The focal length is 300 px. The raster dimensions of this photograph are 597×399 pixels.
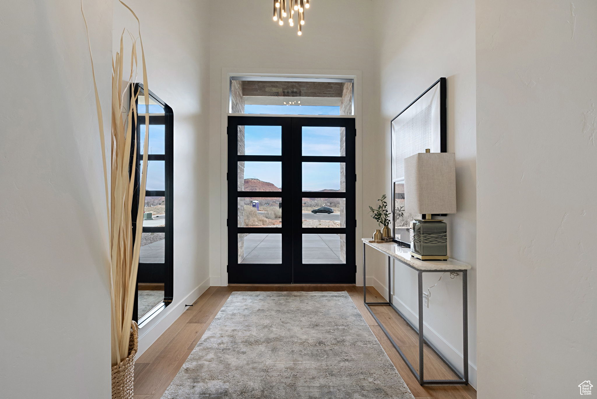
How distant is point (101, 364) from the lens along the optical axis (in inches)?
41.0

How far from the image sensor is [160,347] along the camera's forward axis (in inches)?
88.4

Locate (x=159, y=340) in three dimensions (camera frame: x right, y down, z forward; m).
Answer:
(-1.10, 1.11, 2.36)

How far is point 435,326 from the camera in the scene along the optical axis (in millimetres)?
2242

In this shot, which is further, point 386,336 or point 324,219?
point 324,219

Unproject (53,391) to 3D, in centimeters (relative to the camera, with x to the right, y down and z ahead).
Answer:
(-66, 52, 81)

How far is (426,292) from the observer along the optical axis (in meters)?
2.38

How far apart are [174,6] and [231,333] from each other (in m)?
2.94

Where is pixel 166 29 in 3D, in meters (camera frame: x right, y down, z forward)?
(-1.14, -1.47, 2.59)

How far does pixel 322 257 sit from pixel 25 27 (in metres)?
3.62

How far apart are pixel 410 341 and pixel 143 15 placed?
315cm

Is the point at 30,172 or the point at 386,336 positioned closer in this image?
the point at 30,172

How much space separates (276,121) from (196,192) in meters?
1.42

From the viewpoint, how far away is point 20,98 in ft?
2.37

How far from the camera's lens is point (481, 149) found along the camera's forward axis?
112 cm

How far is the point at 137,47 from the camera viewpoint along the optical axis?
2162 mm

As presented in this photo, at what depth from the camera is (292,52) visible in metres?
3.98

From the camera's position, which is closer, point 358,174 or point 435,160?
point 435,160

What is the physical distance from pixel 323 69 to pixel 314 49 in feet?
0.96

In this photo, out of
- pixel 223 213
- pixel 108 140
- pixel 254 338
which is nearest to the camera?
pixel 108 140

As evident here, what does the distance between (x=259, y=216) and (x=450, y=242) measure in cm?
246

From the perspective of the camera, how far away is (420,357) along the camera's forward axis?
5.86ft

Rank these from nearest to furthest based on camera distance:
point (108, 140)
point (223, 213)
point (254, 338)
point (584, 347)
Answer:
point (584, 347) < point (108, 140) < point (254, 338) < point (223, 213)
